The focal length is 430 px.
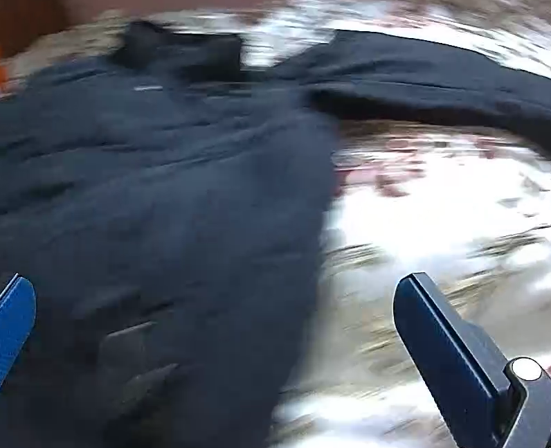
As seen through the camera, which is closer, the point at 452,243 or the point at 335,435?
the point at 335,435

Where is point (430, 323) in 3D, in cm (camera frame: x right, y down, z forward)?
(3.7, 2.4, 9.4)

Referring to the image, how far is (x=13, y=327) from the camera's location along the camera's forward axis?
0.300 ft

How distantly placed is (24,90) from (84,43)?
2.926 ft

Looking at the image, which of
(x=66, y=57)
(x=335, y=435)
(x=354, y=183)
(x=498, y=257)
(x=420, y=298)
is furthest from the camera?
(x=66, y=57)

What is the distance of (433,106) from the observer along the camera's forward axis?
340 millimetres

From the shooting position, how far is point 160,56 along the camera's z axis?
637 millimetres

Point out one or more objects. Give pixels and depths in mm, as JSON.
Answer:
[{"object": "bedspread", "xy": [519, 242], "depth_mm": 234}]

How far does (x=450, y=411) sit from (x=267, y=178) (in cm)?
22.4

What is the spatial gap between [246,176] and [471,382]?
0.23m

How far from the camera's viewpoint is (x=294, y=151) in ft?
1.02

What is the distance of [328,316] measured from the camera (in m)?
0.24

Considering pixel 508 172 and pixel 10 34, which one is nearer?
pixel 508 172

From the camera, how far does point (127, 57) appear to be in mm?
630

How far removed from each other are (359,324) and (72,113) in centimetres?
42.3

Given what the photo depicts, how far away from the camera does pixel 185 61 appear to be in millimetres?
624

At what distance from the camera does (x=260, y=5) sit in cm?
107.4

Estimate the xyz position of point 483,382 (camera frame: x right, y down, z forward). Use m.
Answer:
(0.042, 0.032, 0.074)
